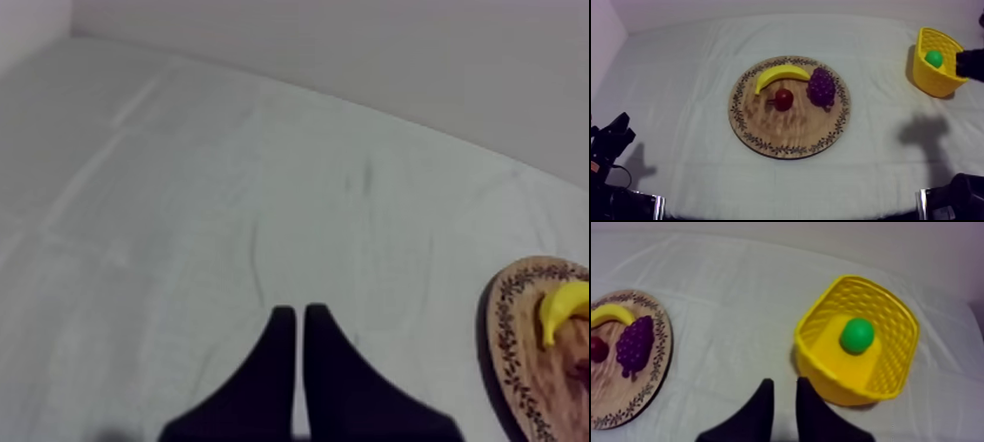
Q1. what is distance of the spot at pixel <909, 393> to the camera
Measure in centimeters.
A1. 39.6

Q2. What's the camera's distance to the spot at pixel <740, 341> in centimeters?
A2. 39.8

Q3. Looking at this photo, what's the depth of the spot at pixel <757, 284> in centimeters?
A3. 47.3

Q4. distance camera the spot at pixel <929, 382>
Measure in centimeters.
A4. 41.4

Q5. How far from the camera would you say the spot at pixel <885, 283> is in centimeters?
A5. 54.3

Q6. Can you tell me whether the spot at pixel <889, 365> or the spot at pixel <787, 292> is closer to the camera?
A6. spot at pixel <889, 365>

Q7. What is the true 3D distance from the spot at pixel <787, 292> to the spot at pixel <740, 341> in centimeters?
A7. 14.9

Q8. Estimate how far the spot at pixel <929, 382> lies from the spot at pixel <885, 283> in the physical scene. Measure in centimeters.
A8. 27.1

